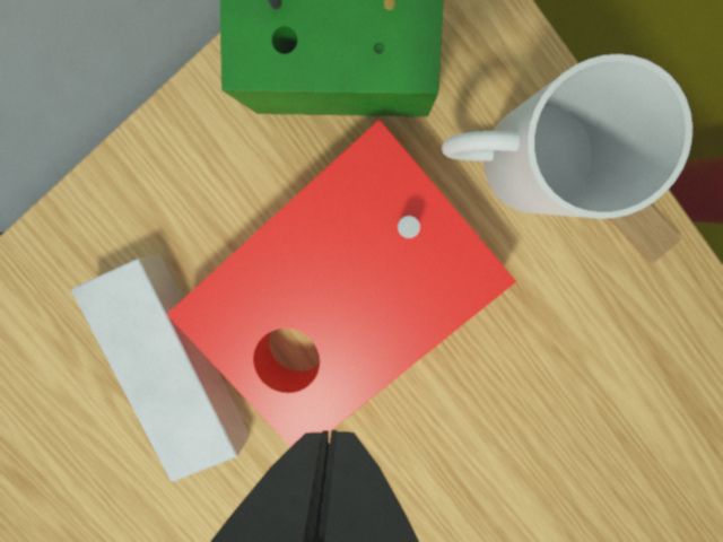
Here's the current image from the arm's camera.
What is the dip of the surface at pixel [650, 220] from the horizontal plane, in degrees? 0
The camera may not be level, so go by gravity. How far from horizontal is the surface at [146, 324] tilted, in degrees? 0
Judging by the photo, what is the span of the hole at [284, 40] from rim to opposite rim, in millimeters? 15
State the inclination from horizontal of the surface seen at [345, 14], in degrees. 0
